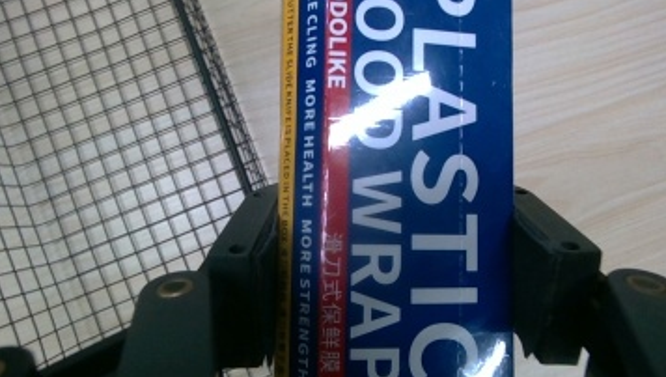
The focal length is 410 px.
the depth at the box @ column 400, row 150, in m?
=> 0.08m.
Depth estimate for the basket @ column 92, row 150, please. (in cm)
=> It's 26cm away.
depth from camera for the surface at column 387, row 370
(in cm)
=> It's 8cm away.
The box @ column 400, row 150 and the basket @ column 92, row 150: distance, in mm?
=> 245mm
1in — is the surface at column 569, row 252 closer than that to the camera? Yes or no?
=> no
